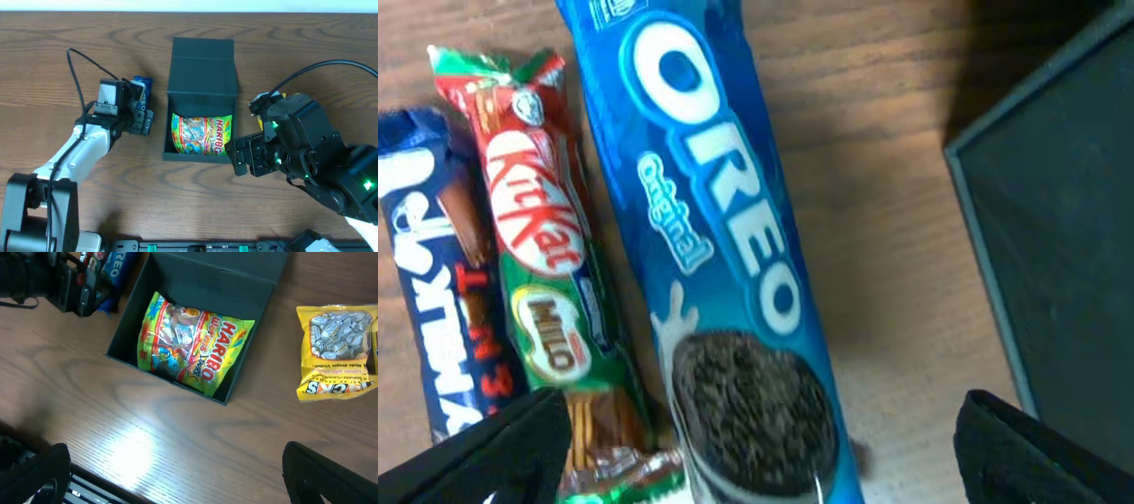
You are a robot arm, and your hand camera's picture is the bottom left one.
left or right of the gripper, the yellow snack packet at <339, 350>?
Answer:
Right
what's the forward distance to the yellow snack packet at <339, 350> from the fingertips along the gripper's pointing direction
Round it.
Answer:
23 centimetres
